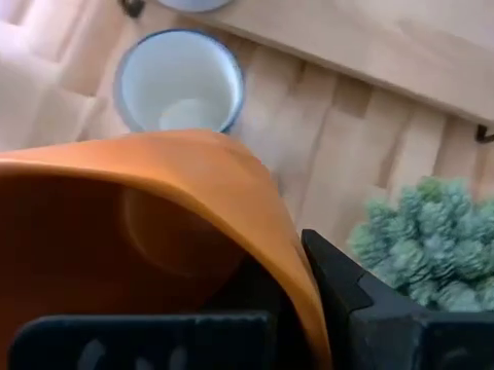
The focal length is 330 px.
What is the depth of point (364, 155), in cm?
35.0
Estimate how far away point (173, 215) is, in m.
0.146
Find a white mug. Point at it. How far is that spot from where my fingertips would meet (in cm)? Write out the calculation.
Where the fingertips would meet: at (294, 246), depth: about 11.0 cm
White mug: at (177, 76), depth: about 24.9 cm
Ahead = object depth - fingertip depth = 24.9 - 11.0 = 13.9 cm
Right of the fingertips: about -7.5 cm
Down from the fingertips: about -10.3 cm
Total distance = sqrt(ahead^2 + right^2 + down^2) = sqrt(13.9^2 + (-7.5)^2 + (-10.3)^2) = 18.9 cm
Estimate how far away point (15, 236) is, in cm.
9.8
